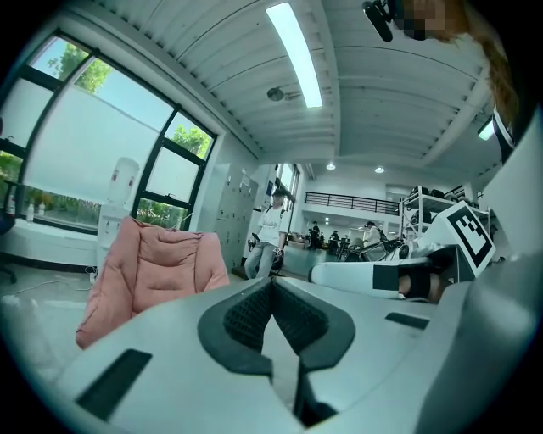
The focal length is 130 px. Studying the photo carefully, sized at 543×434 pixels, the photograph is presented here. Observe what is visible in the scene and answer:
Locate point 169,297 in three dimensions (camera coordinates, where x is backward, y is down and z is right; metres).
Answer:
(-0.533, 0.462, -0.561)

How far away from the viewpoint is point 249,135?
2702 millimetres

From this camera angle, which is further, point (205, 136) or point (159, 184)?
point (205, 136)

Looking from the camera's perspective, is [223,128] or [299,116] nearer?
[299,116]

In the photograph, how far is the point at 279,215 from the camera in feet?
5.732

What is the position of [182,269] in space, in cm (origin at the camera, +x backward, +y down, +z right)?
(-67.6, 33.6, -54.1)

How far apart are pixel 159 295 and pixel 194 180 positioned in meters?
2.135

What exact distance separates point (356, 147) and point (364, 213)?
11.133ft

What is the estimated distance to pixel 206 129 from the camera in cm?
210.8

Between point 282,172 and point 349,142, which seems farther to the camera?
point 282,172

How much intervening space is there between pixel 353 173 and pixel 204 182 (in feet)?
17.665

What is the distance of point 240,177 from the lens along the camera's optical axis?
220.6 centimetres

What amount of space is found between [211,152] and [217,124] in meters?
0.555

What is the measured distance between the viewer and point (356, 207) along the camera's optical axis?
4638 millimetres

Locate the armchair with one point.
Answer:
[153,270]

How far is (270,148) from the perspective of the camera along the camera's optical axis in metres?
3.105

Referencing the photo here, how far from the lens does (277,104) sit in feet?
5.721

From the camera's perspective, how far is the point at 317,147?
2621 millimetres
